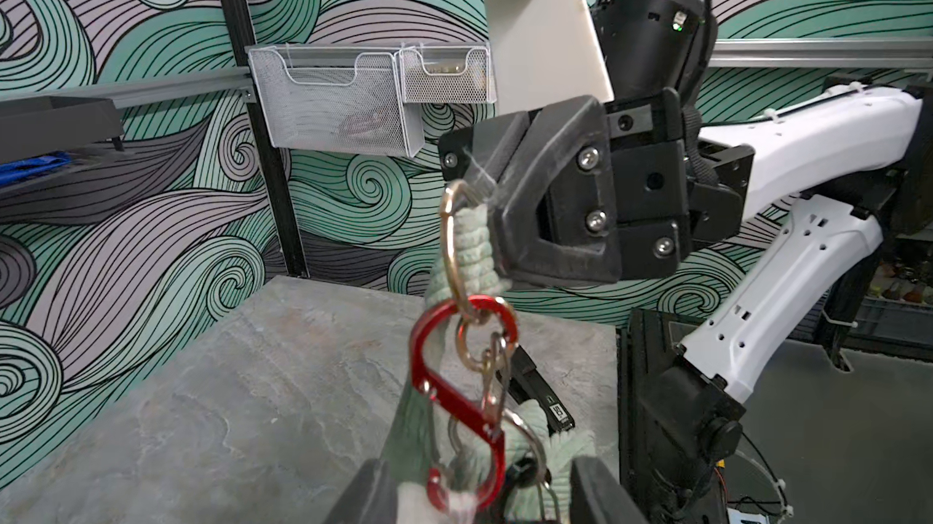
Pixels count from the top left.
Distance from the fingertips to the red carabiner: 0.036 metres.
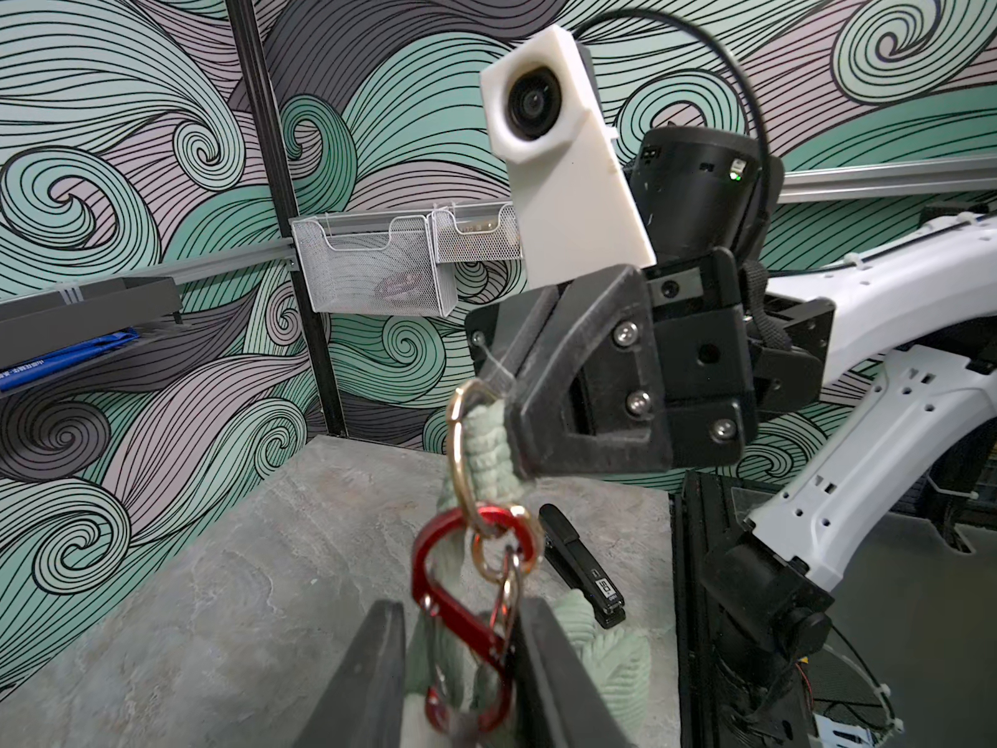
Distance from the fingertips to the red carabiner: 0.018 metres.
